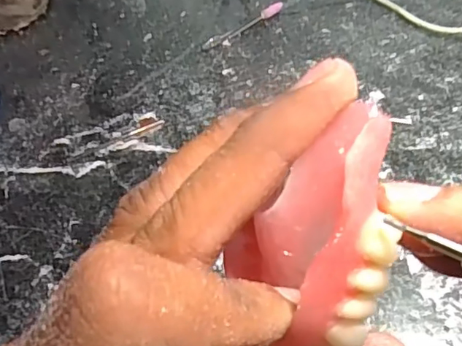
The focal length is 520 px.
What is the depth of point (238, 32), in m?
0.344
